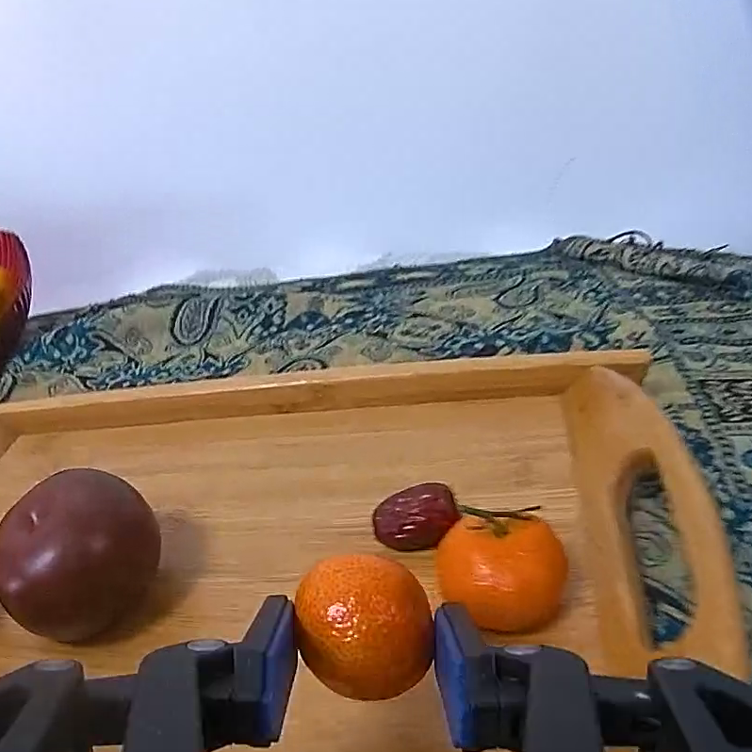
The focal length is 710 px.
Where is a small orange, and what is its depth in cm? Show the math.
Position in the image: (361, 608)
Edges: (363, 555), (363, 699)
Apparent span = 699 - 555 = 144 px
Real span ≈ 2.9 cm
Distance = focal length · real span / apparent span = 710 · 2.9 / 144 = 14.3 cm
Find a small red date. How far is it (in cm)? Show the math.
Position in the image: (413, 518)
Edges: (374, 535), (455, 503)
Apparent span = √((455 - 374)² + (535 - 503)²) = 87 px
Real span ≈ 3.0 cm
Distance = focal length · real span / apparent span = 710 · 3.0 / 87 = 24.5 cm
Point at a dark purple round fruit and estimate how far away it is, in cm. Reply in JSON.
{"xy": [73, 557], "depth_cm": 21.5}
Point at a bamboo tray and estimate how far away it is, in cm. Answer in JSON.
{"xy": [261, 476], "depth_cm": 29.8}
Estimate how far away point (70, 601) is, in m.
0.21
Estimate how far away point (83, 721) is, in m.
0.08
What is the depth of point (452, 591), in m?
0.21
